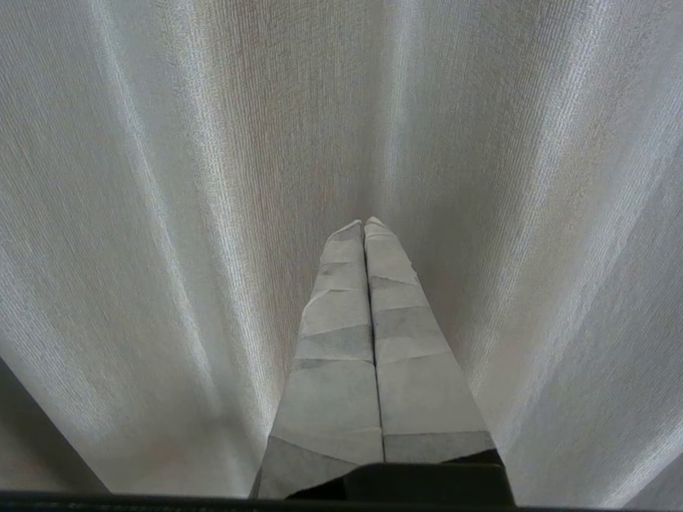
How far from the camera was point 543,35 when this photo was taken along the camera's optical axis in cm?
18.1

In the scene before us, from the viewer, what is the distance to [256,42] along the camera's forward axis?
0.178 metres

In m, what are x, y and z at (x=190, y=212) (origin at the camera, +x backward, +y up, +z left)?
(-0.229, 0.022, 0.077)

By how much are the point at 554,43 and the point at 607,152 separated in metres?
0.057

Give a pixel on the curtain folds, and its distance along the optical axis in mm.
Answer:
(579, 212), 228 mm

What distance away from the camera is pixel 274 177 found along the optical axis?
21.6cm

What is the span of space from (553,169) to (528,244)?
0.141ft

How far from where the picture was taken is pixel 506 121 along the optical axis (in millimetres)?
204

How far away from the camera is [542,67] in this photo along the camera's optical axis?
189mm

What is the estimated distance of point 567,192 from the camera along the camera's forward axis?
0.729 ft

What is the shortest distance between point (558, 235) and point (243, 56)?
0.174 meters

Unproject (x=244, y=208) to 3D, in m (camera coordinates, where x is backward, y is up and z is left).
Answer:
(-0.223, 0.023, 0.048)

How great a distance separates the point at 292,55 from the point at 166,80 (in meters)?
0.053

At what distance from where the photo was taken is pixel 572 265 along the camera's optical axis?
0.246 m

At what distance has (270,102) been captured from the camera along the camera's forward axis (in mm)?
195
